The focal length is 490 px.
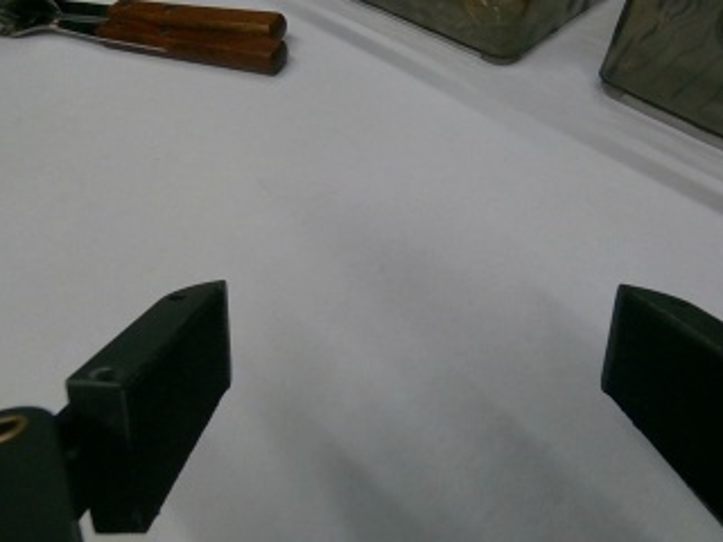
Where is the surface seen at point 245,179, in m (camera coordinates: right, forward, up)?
(-0.043, 0.181, 0.034)

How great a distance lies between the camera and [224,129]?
199mm

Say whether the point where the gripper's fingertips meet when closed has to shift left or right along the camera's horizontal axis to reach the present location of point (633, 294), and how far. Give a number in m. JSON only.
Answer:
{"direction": "right", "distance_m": 0.039}

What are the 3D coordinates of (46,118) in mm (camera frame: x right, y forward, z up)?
(-137, 213, 66)

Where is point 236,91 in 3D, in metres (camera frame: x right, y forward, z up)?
(-0.055, 0.214, 0.078)

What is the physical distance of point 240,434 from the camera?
125mm

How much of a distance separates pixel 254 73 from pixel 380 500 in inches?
7.35

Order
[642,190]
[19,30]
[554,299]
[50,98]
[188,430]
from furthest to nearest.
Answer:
[19,30] > [50,98] > [642,190] > [554,299] > [188,430]

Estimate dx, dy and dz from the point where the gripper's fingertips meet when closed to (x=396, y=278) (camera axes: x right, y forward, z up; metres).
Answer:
(0.000, 0.038, 0.004)

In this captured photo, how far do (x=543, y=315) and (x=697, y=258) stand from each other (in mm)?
52

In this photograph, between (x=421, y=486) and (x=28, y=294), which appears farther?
(x=28, y=294)

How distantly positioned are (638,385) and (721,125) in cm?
13.7

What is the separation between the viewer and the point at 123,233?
169 millimetres

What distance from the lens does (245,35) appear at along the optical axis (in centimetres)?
22.2

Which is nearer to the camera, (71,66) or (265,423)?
(265,423)

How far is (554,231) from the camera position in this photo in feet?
0.513

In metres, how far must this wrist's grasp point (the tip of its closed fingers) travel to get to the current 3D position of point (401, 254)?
0.045

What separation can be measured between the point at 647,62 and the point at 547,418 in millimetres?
141

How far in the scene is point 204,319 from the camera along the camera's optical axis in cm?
8.2

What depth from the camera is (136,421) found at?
6.3 centimetres

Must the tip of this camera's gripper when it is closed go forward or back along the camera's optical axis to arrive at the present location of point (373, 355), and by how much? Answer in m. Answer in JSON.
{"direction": "forward", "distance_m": 0.023}

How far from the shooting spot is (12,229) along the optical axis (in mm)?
175

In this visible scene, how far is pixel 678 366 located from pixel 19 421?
9.4 centimetres

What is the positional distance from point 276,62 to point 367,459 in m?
0.175

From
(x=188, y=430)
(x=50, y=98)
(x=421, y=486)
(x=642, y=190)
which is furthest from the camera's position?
(x=50, y=98)

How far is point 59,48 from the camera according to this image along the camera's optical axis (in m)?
0.248

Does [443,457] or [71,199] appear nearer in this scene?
[443,457]
